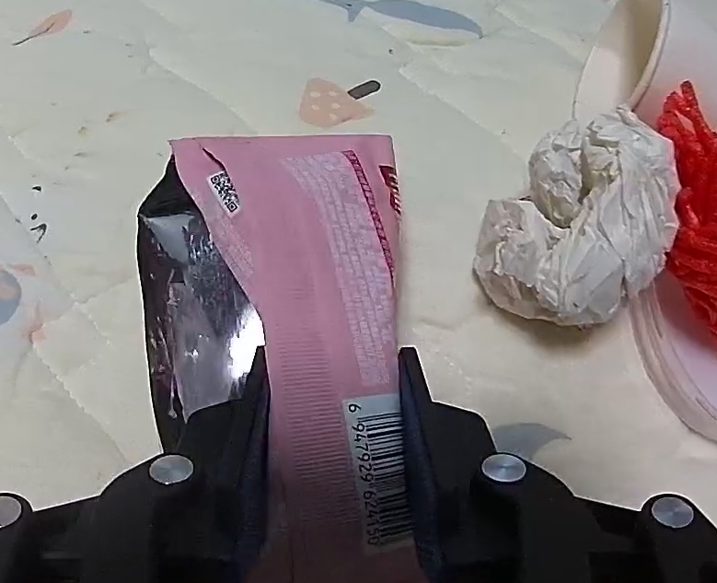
What distance separates the point at <115, 312> from the point at <575, 282>? Report lengths in centimetres. Format: JSON
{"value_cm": 11.6}
How far is the point at <716, 347> from the point at <144, 412>? Report lengths in centimetres. Format: JSON
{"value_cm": 17.8}
Camera-to-point at <716, 347> range? Report lengths in centimetres. Format: JSON
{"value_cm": 16.6}
The point at <144, 412> closer than 17 centimeters to the lens? Format: JSON
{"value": true}
Compared with the point at <94, 343>, is the point at <542, 354> farther from the camera? Format: JSON
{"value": true}
So how far away from us is the point at <115, 312> in this picture? Report lengths in centimetres. Format: JSON
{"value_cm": 14.0}
